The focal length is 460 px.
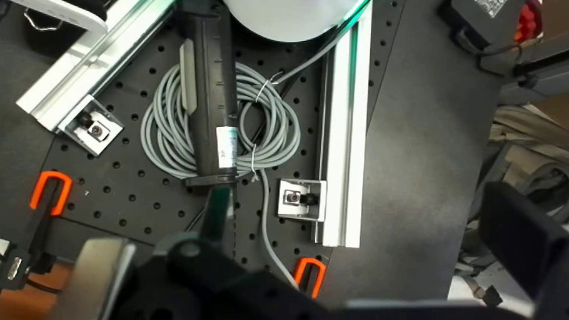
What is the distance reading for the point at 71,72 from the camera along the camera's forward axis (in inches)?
16.40

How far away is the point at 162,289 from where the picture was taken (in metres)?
0.109

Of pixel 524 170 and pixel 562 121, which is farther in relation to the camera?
pixel 562 121

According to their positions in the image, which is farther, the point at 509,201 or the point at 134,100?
the point at 134,100

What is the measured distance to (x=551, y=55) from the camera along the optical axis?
20.63 inches

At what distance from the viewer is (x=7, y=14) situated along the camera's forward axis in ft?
1.436

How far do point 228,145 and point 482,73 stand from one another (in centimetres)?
33.9

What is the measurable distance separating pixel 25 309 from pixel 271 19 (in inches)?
35.28

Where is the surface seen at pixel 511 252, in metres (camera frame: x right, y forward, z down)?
(0.070, 0.144, 0.029)

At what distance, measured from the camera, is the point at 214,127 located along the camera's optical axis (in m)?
0.424

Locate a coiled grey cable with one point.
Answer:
(279, 124)

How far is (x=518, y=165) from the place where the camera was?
0.895 meters

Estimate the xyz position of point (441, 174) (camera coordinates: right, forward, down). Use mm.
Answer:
(186, 545, 16)

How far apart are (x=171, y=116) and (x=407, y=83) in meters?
0.276

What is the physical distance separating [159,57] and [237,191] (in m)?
0.159

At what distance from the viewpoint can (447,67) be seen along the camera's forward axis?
0.553 metres

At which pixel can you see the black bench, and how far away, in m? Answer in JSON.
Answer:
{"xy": [410, 173], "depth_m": 0.536}

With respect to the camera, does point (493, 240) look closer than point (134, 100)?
Yes

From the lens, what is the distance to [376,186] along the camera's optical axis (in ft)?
1.722
